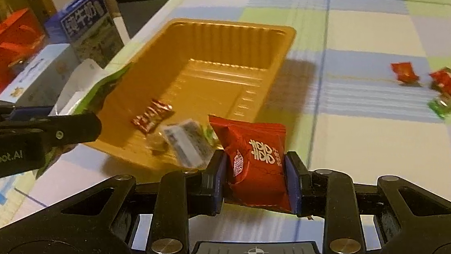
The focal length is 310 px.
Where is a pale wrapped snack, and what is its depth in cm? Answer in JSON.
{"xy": [185, 139], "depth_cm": 34.2}
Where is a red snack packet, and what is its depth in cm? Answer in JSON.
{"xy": [256, 162], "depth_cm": 12.4}
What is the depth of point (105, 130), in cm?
35.6
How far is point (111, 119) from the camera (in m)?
0.36
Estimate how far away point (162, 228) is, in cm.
6.4
